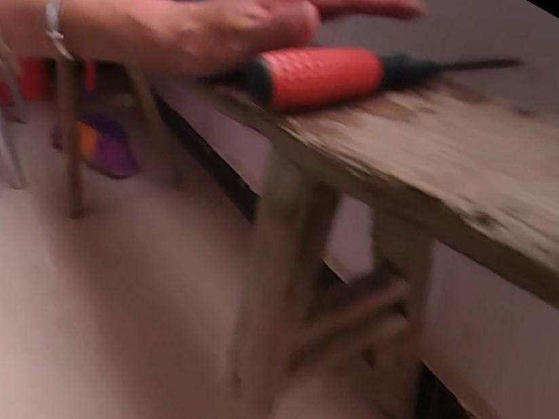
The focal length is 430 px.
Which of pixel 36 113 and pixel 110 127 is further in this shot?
pixel 36 113

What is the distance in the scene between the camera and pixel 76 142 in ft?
3.712

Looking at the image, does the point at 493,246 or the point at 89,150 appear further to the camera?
the point at 89,150

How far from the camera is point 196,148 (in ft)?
3.478

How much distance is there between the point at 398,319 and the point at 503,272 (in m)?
0.254

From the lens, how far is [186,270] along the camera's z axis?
1.009 m

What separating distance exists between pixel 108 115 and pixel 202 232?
378 millimetres

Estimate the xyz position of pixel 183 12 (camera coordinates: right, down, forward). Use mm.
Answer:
(-60, -123, 269)

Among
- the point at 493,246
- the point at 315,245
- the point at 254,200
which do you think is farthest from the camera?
the point at 254,200

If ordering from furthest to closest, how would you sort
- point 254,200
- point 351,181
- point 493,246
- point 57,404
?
point 254,200 → point 57,404 → point 351,181 → point 493,246

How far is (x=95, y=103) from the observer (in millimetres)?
1078

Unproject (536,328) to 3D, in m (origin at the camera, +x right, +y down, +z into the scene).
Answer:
(0.263, 0.122, 0.442)

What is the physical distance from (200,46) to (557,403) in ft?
1.698

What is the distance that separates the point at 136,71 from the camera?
0.862m

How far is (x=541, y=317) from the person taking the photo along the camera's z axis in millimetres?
434

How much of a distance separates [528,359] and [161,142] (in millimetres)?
885

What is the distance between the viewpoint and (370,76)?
8.84 inches

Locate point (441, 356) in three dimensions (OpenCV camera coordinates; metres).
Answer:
(0.187, 0.170, 0.500)

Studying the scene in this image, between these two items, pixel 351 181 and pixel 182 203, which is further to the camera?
pixel 182 203

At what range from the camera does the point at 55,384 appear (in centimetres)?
67.5

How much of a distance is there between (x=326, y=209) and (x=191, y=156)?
2.877 ft

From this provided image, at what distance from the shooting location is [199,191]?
42.26 inches

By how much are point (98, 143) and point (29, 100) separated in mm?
394
